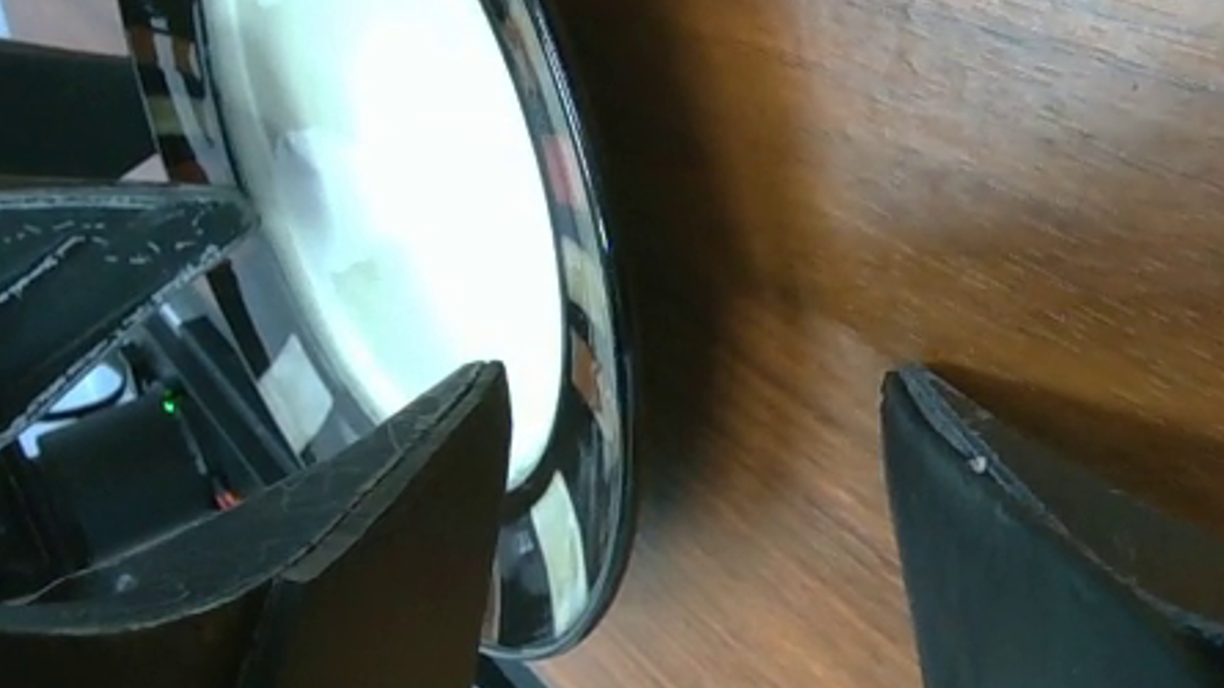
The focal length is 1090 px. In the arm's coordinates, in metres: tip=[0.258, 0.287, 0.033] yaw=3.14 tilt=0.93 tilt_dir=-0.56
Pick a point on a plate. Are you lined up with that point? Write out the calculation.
Plate: pixel (339, 28)
Going straight down, the gripper lands at: (809, 329)
Offset right in the image ≈ -0.133 m
Offset up in the image ≈ 0.024 m
Image right, in the arm's axes = (cos(yaw), sin(yaw)) = (cos(3.14), sin(3.14)) = (-1.000, 0.002)
Image up, in the arm's axes = (-sin(yaw), cos(yaw)) = (-0.002, -1.000)
Move = offset right × image right + offset up × image up = -0.133 × (-1.000, 0.002) + 0.024 × (-0.002, -1.000) = (0.133, -0.024) m
Target = tip + move = (0.258, 0.287) + (0.133, -0.024) = (0.391, 0.263) m
Length of the move = √(0.133² + (-0.024)²) = 0.135 m
Lined up (within 0.02 m)? 0.135 ≥ 0.02, so no
